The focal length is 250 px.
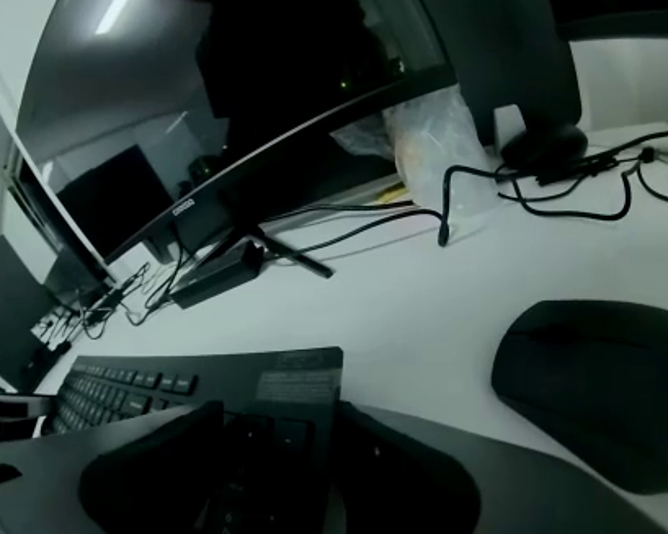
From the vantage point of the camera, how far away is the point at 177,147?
22.4 centimetres

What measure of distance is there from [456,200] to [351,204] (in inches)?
5.58

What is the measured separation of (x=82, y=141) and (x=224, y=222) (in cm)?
26.2

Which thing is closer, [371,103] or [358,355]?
[358,355]

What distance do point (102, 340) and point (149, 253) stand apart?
1.080 feet

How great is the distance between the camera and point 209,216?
0.379 m

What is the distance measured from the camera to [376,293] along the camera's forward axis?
0.185m

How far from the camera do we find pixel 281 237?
33.6 centimetres

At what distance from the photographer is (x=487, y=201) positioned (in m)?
0.207

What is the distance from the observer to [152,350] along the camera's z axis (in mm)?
239

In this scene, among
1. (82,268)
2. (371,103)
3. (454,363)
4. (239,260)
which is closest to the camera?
(454,363)

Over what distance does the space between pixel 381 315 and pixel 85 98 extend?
1.391ft

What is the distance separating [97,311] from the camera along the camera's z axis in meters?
0.467

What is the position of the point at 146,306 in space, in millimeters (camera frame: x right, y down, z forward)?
(-338, 69, 362)

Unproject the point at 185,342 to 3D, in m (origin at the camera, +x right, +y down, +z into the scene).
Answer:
(-0.158, 0.081, 0.226)

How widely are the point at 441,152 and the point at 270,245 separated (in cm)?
20.8

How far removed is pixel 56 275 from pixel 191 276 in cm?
103.3

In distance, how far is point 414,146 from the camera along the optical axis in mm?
218

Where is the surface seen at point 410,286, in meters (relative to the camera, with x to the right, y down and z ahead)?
(0.055, 0.013, 0.177)

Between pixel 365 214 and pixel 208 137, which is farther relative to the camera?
pixel 365 214

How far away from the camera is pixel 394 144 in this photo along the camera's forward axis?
0.794 feet

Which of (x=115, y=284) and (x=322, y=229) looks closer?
(x=322, y=229)

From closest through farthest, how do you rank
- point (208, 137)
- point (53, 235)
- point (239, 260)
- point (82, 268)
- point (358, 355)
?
point (358, 355), point (208, 137), point (239, 260), point (82, 268), point (53, 235)
